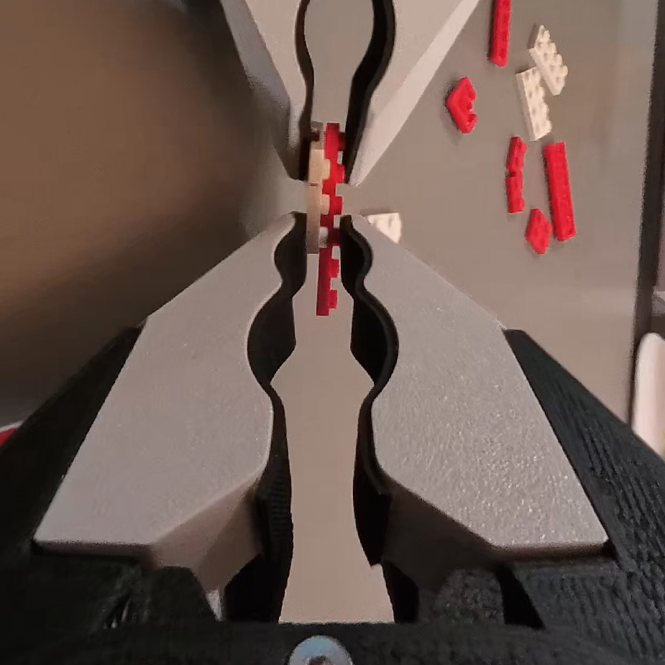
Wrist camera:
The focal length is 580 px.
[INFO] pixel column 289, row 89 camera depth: 12.3 centimetres
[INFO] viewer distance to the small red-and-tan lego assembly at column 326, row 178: 13.5 centimetres
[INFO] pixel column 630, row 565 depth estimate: 6.6 centimetres
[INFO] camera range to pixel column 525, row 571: 6.5 centimetres
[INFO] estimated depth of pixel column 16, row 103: 11.1 centimetres
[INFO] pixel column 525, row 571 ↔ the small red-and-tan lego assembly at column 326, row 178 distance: 9.6 centimetres
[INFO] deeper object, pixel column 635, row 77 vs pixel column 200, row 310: pixel column 635, row 77
